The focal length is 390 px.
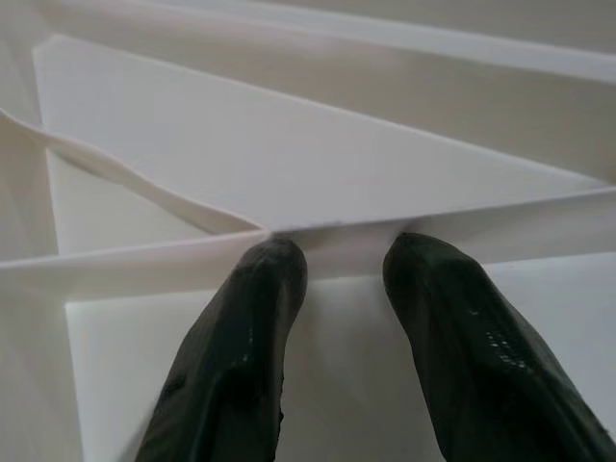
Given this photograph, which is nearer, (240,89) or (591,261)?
(591,261)

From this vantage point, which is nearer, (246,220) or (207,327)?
(207,327)

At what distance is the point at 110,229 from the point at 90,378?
46 mm

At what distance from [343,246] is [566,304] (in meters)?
0.061

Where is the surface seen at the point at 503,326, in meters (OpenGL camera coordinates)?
(0.030, -0.016, -0.062)

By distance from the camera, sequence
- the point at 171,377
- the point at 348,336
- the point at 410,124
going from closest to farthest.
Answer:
the point at 171,377 → the point at 348,336 → the point at 410,124

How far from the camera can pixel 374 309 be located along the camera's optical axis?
105 millimetres

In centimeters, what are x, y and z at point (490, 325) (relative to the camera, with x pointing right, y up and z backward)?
(2.8, -1.6, -6.2)

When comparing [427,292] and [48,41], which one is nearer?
[427,292]

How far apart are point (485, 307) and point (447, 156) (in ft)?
0.248

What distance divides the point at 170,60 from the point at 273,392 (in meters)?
0.157

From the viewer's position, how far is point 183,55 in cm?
16.8

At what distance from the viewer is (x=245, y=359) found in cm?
6.1

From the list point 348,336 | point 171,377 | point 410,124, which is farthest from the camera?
point 410,124

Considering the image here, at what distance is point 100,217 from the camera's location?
133 millimetres

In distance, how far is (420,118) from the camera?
135mm

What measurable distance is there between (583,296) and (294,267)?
78mm

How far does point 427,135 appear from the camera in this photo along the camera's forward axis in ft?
0.446

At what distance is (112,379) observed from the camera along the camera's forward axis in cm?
11.0

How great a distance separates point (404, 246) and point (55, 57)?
7.18 inches

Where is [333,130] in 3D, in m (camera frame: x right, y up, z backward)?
(0.008, 0.035, -0.144)

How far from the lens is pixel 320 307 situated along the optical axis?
0.106m

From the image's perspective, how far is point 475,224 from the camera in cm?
10.3
